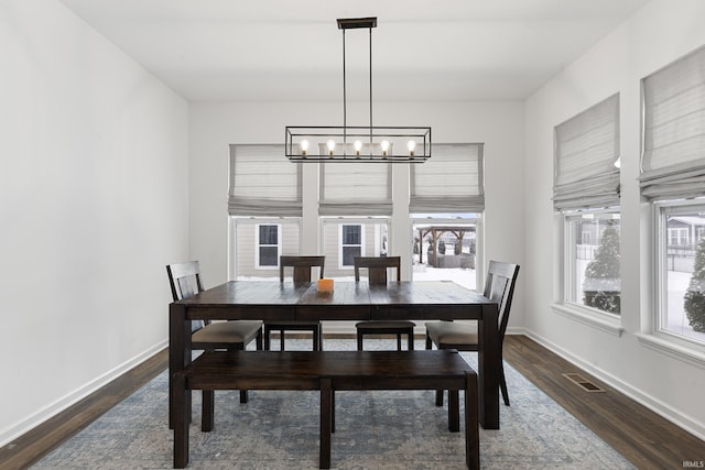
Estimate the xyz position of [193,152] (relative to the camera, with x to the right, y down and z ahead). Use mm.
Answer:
(-1926, -1000, 4887)

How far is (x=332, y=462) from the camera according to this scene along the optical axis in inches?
82.2

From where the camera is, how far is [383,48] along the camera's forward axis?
3.50 meters

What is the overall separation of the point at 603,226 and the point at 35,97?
14.5ft

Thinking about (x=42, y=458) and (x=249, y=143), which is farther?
(x=249, y=143)

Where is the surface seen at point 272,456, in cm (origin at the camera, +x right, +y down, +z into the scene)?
(-43, 118, 215)

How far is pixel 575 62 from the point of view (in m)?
3.72

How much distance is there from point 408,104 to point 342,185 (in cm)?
125

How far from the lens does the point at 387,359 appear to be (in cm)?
237

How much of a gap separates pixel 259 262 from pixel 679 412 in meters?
4.15

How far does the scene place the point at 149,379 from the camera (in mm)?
3316

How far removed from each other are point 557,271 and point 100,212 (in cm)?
427

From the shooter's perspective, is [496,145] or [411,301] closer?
[411,301]

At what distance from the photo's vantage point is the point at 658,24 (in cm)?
272

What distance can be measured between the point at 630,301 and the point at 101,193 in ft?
13.7

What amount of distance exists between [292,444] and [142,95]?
3.43m

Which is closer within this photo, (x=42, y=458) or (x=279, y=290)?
(x=42, y=458)

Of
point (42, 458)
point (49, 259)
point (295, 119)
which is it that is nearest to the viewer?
point (42, 458)

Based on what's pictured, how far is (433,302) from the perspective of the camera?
8.14 ft

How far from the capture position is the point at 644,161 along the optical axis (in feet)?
9.32

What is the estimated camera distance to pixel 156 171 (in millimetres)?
4137

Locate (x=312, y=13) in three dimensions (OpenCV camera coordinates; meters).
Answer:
(-0.29, -1.62, 2.95)

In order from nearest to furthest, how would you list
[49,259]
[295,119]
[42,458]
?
[42,458]
[49,259]
[295,119]
